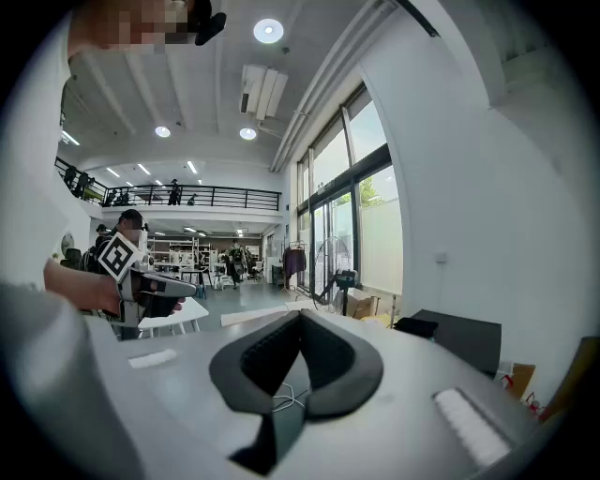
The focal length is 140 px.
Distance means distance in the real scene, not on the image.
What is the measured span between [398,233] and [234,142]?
6.144m

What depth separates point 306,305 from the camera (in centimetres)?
311.0

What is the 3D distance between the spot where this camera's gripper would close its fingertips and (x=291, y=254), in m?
3.757

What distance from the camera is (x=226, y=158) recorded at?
466.1 centimetres

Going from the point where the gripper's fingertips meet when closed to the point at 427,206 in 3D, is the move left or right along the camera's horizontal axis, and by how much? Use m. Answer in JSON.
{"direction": "right", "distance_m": 1.155}

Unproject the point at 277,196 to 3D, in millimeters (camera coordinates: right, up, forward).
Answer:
(-846, 1931, 5676)

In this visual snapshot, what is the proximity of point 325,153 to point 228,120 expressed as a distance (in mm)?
3496

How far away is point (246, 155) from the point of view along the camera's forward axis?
4911 millimetres

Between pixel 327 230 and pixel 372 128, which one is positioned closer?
pixel 372 128

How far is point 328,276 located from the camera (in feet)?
9.606

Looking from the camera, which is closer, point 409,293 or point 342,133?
point 409,293

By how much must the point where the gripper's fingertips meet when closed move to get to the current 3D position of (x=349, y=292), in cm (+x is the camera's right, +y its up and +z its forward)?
(71.4, -63.0, 171.6)

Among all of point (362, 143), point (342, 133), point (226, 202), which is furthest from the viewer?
point (226, 202)

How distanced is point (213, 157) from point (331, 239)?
5.306 metres

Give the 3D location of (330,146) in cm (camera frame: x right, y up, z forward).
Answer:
(79.1, 231.5, 298.3)

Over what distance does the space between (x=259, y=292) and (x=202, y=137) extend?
6114mm

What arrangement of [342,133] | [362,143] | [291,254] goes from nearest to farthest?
[362,143] < [342,133] < [291,254]

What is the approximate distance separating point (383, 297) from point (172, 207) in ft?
21.542

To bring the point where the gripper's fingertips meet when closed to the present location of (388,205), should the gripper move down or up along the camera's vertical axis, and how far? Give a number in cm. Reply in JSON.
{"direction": "up", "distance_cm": 55.2}

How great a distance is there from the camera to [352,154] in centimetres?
223.8

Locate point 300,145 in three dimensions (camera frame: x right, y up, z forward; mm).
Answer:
(93, 3027, 3911)

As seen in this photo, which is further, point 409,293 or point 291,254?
point 291,254

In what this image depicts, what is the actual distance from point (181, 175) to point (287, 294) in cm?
606.9

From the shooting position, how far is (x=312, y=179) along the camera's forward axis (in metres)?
3.823

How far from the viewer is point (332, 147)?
2.916 m

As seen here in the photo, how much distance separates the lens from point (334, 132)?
9.334 feet

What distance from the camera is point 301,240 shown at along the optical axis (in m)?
4.296
